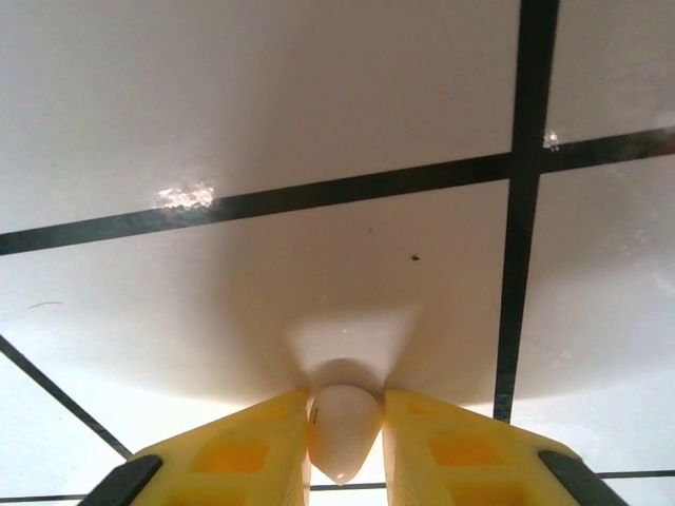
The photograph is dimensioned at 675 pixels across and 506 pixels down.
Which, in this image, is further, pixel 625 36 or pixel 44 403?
pixel 44 403

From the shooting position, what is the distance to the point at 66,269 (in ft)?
0.225

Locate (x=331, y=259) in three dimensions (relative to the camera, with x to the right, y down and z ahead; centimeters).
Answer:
(-0.1, 0.0, 6.5)

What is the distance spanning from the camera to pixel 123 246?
6.5 cm

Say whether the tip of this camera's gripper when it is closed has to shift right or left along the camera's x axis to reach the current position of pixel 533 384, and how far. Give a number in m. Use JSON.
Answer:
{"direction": "right", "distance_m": 0.038}

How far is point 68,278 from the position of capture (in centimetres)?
7.0

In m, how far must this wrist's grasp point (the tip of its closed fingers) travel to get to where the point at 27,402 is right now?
0.076

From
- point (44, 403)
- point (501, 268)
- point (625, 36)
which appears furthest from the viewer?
point (44, 403)

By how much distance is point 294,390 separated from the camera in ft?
0.289

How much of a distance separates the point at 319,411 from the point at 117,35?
7.0 cm

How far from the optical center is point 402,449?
65 mm

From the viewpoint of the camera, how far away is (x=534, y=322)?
2.87 inches

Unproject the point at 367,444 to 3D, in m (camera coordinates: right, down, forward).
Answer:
(0.006, 0.037, 0.082)

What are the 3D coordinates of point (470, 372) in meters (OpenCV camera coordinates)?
(0.027, 0.023, 0.083)

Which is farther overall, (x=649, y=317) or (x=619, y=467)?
(x=619, y=467)

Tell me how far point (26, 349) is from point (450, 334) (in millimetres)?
84

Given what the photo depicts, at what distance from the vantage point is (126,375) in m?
0.089

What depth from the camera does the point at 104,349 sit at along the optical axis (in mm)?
83

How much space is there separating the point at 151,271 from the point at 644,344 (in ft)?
0.291

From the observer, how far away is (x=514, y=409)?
0.092 meters

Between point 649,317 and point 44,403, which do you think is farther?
point 44,403

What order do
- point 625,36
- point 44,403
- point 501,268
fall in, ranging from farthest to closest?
point 44,403, point 501,268, point 625,36

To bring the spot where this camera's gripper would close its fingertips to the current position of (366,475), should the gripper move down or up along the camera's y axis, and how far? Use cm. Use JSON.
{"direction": "down", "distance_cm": 2.8}

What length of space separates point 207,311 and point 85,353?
3.1cm

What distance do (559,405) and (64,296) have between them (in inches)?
3.99

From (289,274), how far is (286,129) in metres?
0.025

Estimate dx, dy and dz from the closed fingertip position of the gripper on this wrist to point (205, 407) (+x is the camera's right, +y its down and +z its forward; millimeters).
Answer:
(-33, 0, 3)
